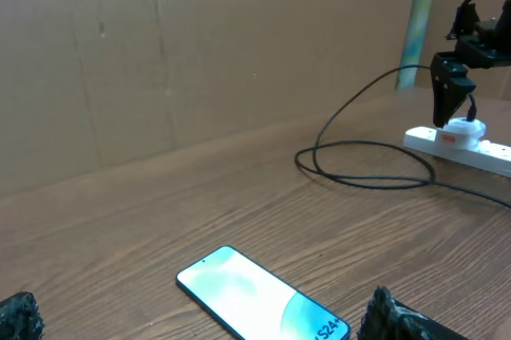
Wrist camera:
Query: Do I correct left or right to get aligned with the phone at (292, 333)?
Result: right
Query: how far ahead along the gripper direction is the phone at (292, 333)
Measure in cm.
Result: roughly 12.9 centimetres
